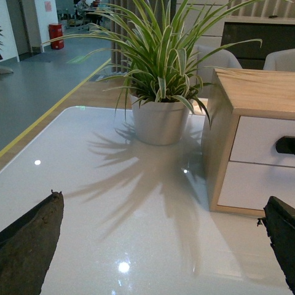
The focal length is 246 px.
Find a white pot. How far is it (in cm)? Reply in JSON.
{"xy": [160, 121], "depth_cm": 62.6}
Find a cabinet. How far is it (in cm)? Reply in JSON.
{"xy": [262, 93], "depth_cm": 41.9}
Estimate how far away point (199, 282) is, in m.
0.353
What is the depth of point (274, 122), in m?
0.355
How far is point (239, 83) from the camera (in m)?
0.467
